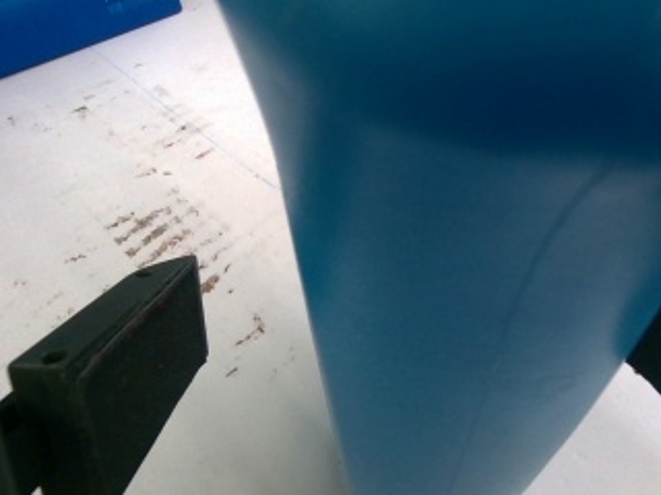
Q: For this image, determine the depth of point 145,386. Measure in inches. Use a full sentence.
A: The estimated depth of point 145,386 from the camera is 3.0 inches.
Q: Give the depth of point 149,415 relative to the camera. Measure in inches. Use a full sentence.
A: Point 149,415 sits 3.0 inches from the camera.
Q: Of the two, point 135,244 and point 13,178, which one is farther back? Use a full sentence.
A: Of point 135,244 and point 13,178, the one farther from the camera is point 13,178.
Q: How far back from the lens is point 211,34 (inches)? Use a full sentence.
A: Point 211,34 sits 14.4 inches from the camera.
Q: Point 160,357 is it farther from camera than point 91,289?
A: no
